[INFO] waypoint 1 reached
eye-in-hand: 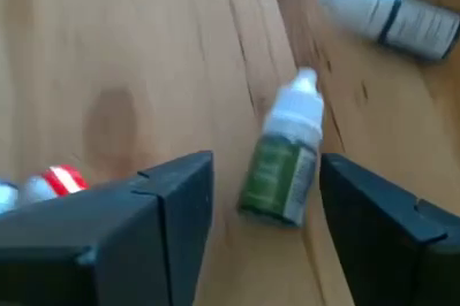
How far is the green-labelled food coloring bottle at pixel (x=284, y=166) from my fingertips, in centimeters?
approximately 0.9 cm
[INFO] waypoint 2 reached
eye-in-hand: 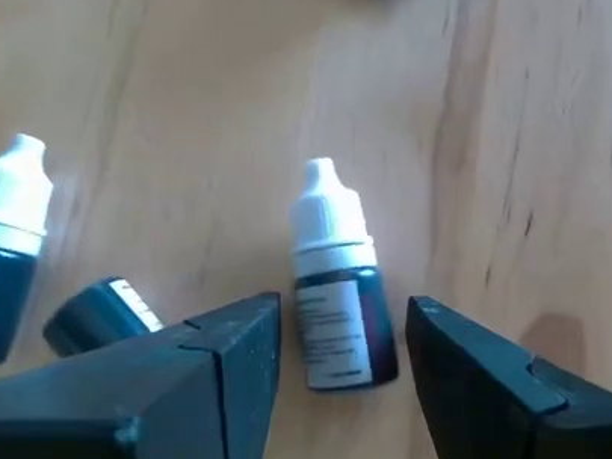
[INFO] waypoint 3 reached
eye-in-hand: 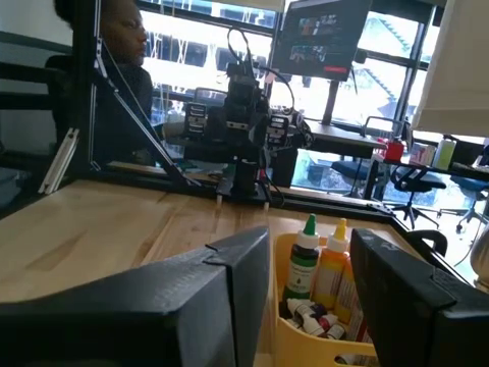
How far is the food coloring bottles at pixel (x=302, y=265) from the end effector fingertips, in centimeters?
approximately 30.9 cm
